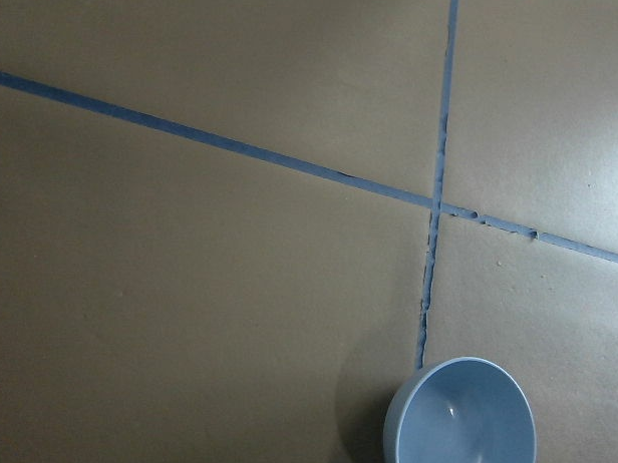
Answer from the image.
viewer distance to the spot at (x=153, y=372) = 338 mm
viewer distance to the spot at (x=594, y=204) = 528 mm
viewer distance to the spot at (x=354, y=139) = 430 mm
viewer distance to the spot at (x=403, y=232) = 434 mm
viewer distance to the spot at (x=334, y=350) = 392 mm
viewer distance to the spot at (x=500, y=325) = 457 mm
